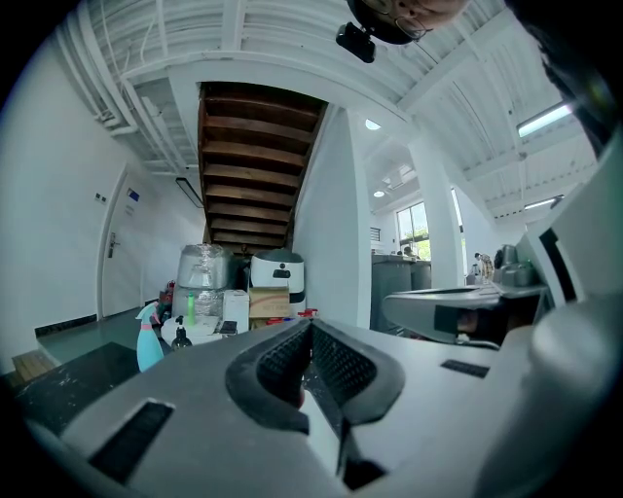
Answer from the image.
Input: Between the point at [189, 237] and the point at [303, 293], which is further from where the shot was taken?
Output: the point at [189, 237]
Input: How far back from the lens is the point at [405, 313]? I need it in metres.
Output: 0.11 meters
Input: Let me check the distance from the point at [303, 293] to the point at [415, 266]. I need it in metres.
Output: 1.21 meters
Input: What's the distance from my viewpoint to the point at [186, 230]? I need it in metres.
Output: 3.01 meters
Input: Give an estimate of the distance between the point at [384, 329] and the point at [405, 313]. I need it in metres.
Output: 1.09 meters
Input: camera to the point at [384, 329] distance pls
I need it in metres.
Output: 0.95 meters
